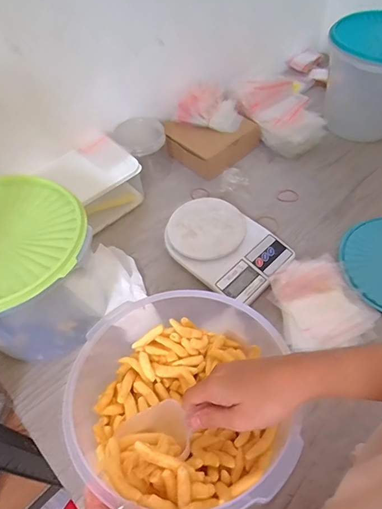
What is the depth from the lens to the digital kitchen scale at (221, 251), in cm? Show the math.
Edges: (176, 209), (269, 284)
Real size across the view ≈ 20.5 cm
Size in the image = √((269 - 176)² + (284 - 209)²) = 119 px
Focal length ≈ 380 px
Distance from the camera = focal length · real size / size in the image = 380 · 20.5 / 119 = 65.5 cm
